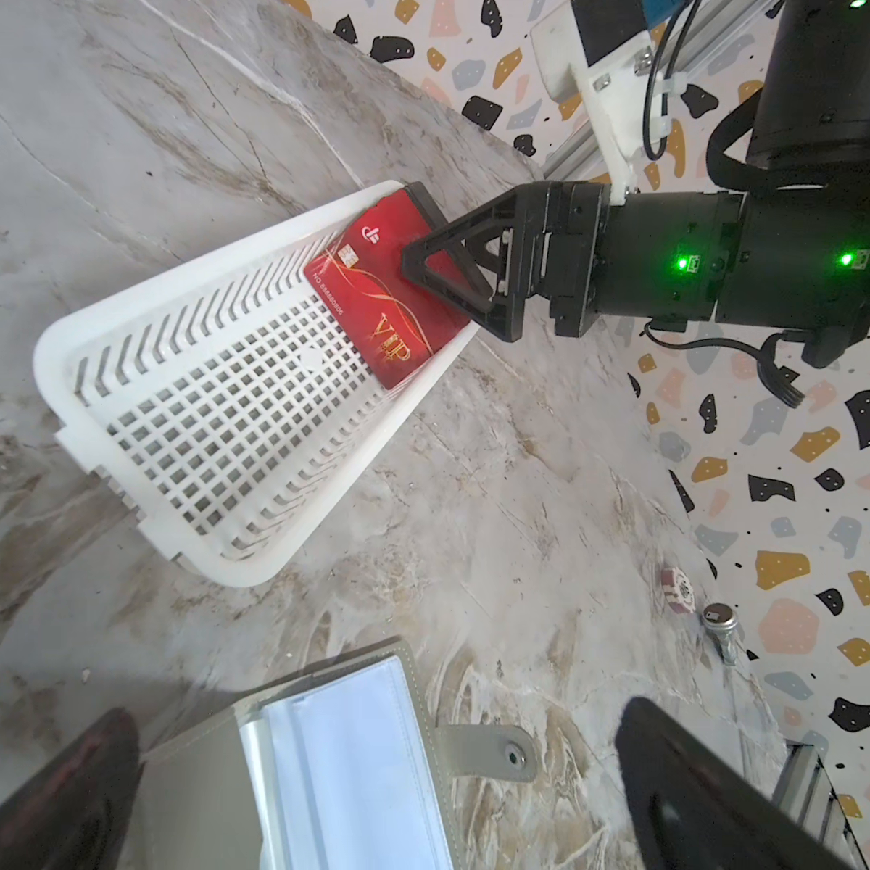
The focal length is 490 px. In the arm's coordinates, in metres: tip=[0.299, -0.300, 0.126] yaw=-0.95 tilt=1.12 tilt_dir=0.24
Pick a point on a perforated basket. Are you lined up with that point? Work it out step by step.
Perforated basket: pixel (51, 362)
Going straight down, the gripper lands at: (184, 741)
Gap right in the picture ≈ -0.074 m
Gap up in the picture ≈ 0.095 m
Picture right, in the arm's axes = (cos(yaw), sin(yaw)) = (cos(-0.95), sin(-0.95)) = (0.582, -0.813)
Picture up, in the arm's axes = (-sin(yaw), cos(yaw)) = (0.813, 0.582)
Move = gap right × picture right + gap up × picture up = -0.074 × (0.582, -0.813) + 0.095 × (0.813, 0.582) = (0.034, 0.115) m
New position = tip + move = (0.299, -0.300) + (0.034, 0.115) = (0.333, -0.185) m
Length of the move = √(0.034² + 0.115²) = 0.120 m
Lined up (within 0.02 m)? 0.120 ≥ 0.02, so no
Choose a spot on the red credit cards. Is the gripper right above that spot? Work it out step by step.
Red credit cards: pixel (366, 302)
Going straight down, the gripper lands at: (184, 741)
Gap right in the picture ≈ 0.056 m
Gap up in the picture ≈ 0.213 m
Picture right, in the arm's axes = (cos(yaw), sin(yaw)) = (cos(-0.95), sin(-0.95)) = (0.582, -0.813)
Picture up, in the arm's axes = (-sin(yaw), cos(yaw)) = (0.813, 0.582)
Move = gap right × picture right + gap up × picture up = 0.056 × (0.582, -0.813) + 0.213 × (0.813, 0.582) = (0.206, 0.078) m
New position = tip + move = (0.299, -0.300) + (0.206, 0.078) = (0.505, -0.222) m
Length of the move = √(0.206² + 0.078²) = 0.220 m
Lined up (within 0.02 m)? 0.220 ≥ 0.02, so no
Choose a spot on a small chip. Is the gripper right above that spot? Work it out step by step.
Small chip: pixel (677, 585)
Going straight down, the gripper lands at: (184, 741)
Gap right in the picture ≈ 0.413 m
Gap up in the picture ≈ 0.119 m
Picture right, in the arm's axes = (cos(yaw), sin(yaw)) = (cos(-0.95), sin(-0.95)) = (0.582, -0.813)
Picture up, in the arm's axes = (-sin(yaw), cos(yaw)) = (0.813, 0.582)
Move = gap right × picture right + gap up × picture up = 0.413 × (0.582, -0.813) + 0.119 × (0.813, 0.582) = (0.337, -0.267) m
New position = tip + move = (0.299, -0.300) + (0.337, -0.267) = (0.636, -0.567) m
Length of the move = √(0.337² + (-0.267)²) = 0.430 m
Lined up (within 0.02 m)? 0.430 ≥ 0.02, so no
